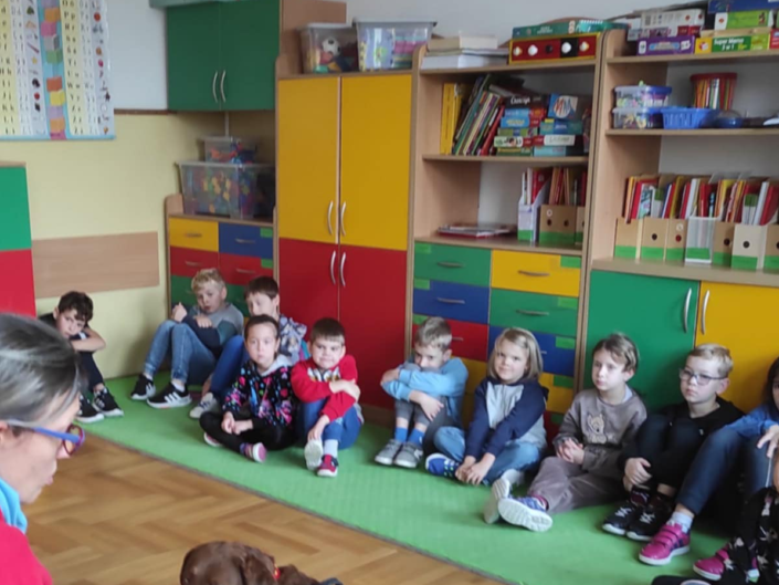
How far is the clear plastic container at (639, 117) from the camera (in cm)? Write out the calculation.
Edges: (611, 118), (662, 118)
Real span ≈ 18.6 cm
Span in pixels = 662 − 611 = 51 px
Focal length ≈ 1080 px
Distance = focal length × real span ÷ span in pixels = 1080 × 18.6 ÷ 51 = 393.9 cm
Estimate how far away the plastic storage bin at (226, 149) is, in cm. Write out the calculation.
Edges: (199, 149), (256, 149)
Real span ≈ 30.4 cm
Span in pixels = 256 − 199 = 57 px
Distance = focal length × real span ÷ span in pixels = 1080 × 30.4 ÷ 57 = 576.0 cm
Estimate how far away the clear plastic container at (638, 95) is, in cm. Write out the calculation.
Edges: (613, 95), (670, 95)
Real span ≈ 21.4 cm
Span in pixels = 670 − 613 = 57 px
Distance = focal length × real span ÷ span in pixels = 1080 × 21.4 ÷ 57 = 405.5 cm
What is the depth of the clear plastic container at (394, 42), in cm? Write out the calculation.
Edges: (356, 33), (432, 34)
Real span ≈ 34.0 cm
Span in pixels = √((432 − 356)² + (34 − 33)²) = 76 px
Distance = focal length × real span ÷ span in pixels = 1080 × 34.0 ÷ 76 = 483.2 cm
